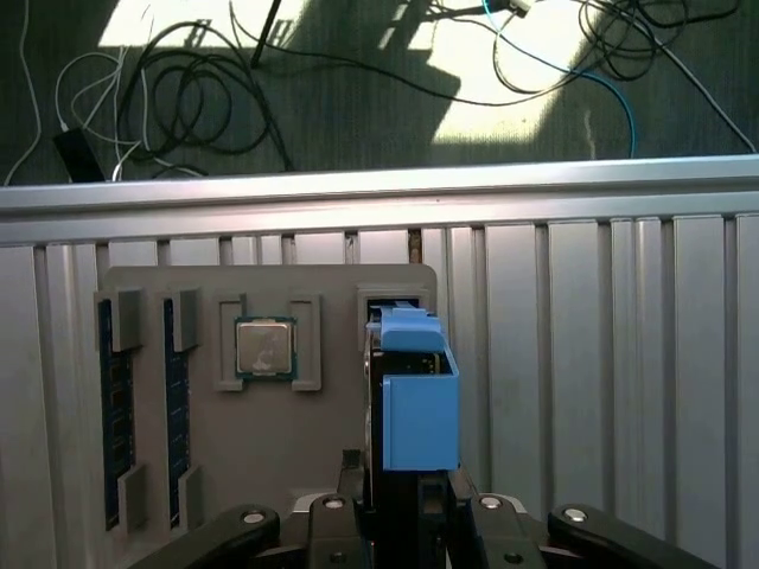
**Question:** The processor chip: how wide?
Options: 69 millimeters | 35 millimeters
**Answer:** 35 millimeters

